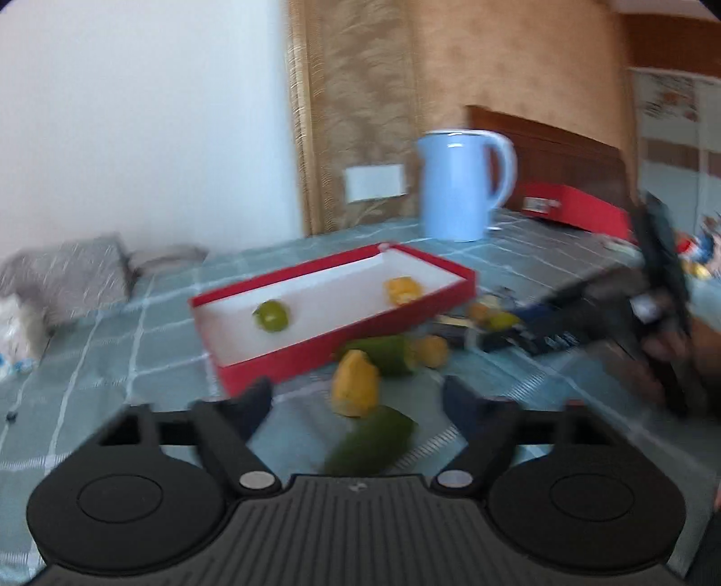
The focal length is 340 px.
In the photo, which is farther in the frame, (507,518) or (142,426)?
(142,426)

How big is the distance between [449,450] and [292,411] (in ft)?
0.406

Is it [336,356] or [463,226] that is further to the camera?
[463,226]

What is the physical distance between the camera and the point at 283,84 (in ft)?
2.453

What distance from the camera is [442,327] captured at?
30.7 cm

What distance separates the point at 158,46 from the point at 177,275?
60.1 centimetres

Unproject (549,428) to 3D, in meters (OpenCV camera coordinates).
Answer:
(0.056, 0.037, 0.082)

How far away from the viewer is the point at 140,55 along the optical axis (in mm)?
532

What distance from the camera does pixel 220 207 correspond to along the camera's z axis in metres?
0.786

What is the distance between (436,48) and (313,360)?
3.652 feet

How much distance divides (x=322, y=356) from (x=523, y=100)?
145.7 cm

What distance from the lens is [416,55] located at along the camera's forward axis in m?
0.798

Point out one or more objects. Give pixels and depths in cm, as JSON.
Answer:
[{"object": "red lid", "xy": [581, 210], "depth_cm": 70.1}, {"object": "box", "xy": [334, 343], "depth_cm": 29.7}, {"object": "kettle", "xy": [460, 185], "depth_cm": 63.6}]

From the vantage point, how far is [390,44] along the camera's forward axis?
29.78 inches

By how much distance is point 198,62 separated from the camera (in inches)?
24.34

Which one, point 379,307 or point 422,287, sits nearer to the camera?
point 379,307

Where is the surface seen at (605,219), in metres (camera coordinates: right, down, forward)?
(0.670, -0.216, 0.710)

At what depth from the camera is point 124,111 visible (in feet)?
1.879
